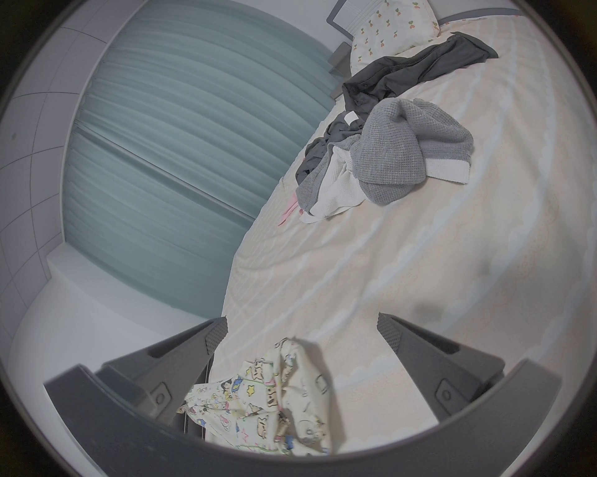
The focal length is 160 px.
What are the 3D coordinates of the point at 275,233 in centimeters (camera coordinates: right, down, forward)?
(-8.7, -1.9, 61.2)

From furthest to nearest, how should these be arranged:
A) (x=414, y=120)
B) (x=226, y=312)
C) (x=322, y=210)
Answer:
1. (x=226, y=312)
2. (x=322, y=210)
3. (x=414, y=120)

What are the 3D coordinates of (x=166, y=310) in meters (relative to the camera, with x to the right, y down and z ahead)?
(-1.718, 0.934, 1.615)

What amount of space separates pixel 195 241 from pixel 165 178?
2.169ft

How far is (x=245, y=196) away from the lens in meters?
1.365

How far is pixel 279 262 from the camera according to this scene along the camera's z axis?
0.438m

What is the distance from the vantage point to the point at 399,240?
0.173m

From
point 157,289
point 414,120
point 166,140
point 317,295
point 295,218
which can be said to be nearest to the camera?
point 414,120

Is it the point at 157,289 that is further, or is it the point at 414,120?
the point at 157,289

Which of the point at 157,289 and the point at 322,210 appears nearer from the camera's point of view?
the point at 322,210

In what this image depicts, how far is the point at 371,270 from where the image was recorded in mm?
191

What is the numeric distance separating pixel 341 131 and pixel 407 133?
0.530 ft

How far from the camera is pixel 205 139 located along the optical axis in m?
1.071

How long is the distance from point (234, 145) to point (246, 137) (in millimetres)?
110

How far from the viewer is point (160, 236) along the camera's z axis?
1326 mm

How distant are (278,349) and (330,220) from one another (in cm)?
26.6

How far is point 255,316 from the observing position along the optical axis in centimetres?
43.1

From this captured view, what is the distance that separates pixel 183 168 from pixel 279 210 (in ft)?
3.552

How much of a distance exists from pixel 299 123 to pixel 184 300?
91.99 inches

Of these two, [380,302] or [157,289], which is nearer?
[380,302]

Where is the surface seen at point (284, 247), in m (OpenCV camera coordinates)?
(-0.038, 0.026, 0.466)

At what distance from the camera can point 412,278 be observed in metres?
0.141

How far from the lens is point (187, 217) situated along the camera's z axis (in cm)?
132.5
